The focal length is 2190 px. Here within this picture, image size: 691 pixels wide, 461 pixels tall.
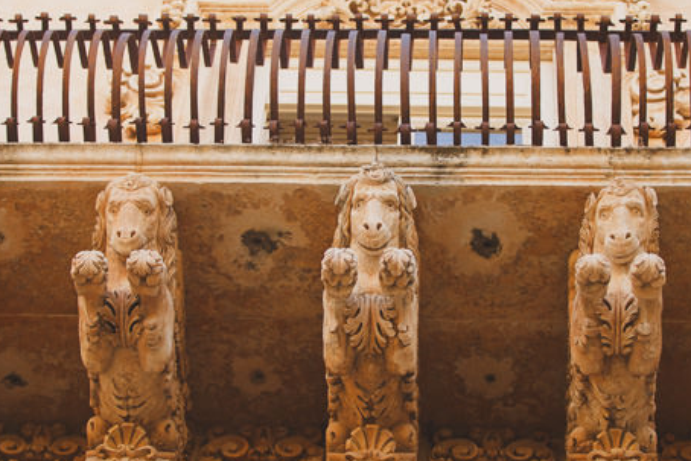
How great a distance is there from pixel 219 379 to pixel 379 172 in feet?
4.11

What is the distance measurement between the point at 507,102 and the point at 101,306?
197 cm

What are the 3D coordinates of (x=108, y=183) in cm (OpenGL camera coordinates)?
(-95, 19, -881)

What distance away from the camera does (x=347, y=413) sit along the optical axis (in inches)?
340

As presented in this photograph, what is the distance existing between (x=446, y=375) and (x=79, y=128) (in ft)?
8.59

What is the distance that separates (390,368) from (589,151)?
4.07ft

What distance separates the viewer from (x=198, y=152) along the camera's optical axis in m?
8.85

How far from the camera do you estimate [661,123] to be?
34.8 ft

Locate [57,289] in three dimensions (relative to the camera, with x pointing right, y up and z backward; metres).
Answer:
(-1.20, -0.25, -9.12)

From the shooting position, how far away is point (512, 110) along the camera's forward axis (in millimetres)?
9054

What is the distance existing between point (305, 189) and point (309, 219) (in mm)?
154

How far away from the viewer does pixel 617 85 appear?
29.9ft

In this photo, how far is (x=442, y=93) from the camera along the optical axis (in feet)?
36.8

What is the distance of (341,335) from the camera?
8.32 meters

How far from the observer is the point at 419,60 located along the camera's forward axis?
11816mm

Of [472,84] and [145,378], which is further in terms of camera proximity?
[472,84]

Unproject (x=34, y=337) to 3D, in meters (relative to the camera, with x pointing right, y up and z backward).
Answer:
(-1.30, -0.45, -9.19)

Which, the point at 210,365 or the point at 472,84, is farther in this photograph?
the point at 472,84

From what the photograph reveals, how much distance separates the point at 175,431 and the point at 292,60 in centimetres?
350

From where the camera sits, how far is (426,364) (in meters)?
9.23
